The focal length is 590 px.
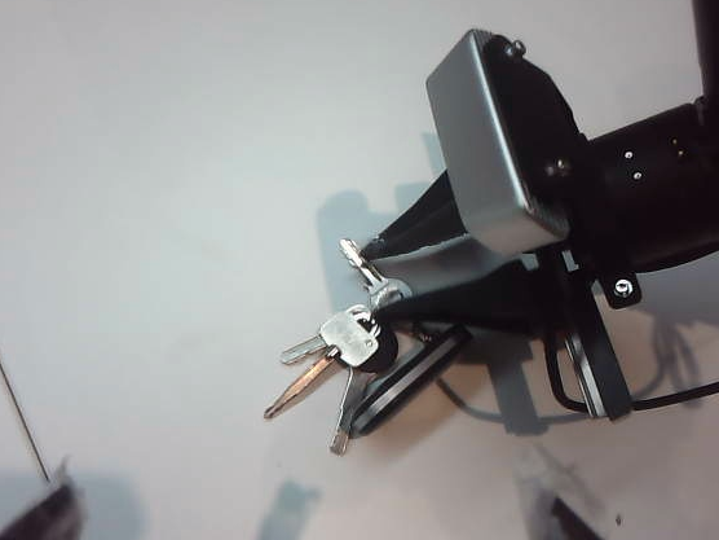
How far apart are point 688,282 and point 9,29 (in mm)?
412

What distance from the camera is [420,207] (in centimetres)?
26.5

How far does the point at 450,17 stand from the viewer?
0.406m

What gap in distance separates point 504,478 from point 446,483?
2.9 cm

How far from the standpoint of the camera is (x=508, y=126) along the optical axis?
0.547 feet

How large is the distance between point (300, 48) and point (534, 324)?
232 mm

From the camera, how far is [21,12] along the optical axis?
1.091 feet

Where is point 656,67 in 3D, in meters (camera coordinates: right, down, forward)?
(0.214, -0.146, 0.427)

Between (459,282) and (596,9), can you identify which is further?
(596,9)

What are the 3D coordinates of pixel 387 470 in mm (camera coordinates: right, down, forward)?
(12, 90, 263)

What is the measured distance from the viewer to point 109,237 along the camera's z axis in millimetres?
285

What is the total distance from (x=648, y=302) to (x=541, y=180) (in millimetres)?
203

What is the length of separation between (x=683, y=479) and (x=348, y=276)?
0.635ft

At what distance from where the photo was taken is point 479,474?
27.1cm

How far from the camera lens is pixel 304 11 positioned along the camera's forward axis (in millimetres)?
380

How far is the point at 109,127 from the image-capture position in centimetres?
31.2

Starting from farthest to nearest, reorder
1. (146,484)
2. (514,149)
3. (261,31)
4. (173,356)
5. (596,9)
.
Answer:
1. (596,9)
2. (261,31)
3. (173,356)
4. (146,484)
5. (514,149)

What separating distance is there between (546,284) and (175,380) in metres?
0.164

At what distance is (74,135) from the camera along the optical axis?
0.305 meters

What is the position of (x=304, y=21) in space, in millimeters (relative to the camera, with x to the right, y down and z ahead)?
(-35, -158, 376)

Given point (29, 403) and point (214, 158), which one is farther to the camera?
point (214, 158)

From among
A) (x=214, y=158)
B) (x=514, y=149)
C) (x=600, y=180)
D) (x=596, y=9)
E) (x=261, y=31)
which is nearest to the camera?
(x=514, y=149)

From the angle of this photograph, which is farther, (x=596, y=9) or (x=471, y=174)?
(x=596, y=9)
